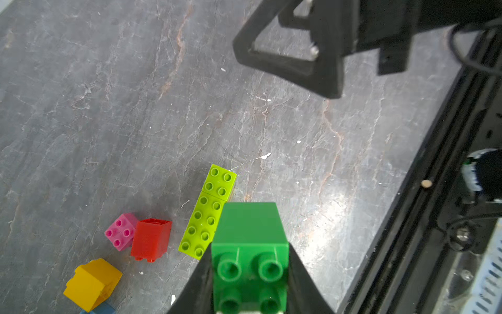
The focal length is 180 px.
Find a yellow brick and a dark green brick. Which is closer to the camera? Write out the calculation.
Yellow brick: pixel (92, 282), depth ≈ 20.9 cm
Dark green brick: pixel (250, 231), depth ≈ 7.9 cm
Compare the depths: 7.9 < 20.9
Closer: dark green brick
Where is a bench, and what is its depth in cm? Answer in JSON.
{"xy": [108, 95], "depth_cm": 28.1}
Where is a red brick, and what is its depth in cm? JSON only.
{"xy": [151, 239], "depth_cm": 21.7}
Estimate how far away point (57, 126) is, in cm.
27.3
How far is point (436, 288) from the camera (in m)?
0.233
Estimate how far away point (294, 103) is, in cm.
28.0
